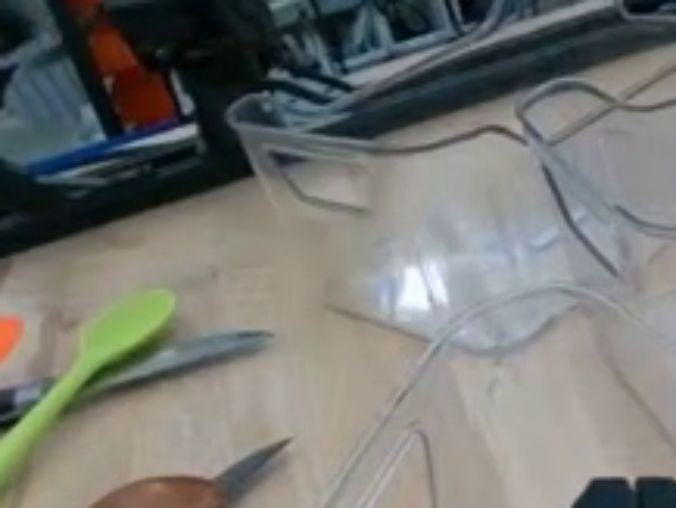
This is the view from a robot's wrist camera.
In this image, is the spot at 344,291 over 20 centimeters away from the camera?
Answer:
Yes
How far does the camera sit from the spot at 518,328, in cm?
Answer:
45.6 centimeters
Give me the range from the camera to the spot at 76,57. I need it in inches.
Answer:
114.4 inches
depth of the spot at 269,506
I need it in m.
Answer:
0.397 meters
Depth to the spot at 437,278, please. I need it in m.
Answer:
0.463 meters
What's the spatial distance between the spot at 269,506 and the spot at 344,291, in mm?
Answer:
149 millimeters
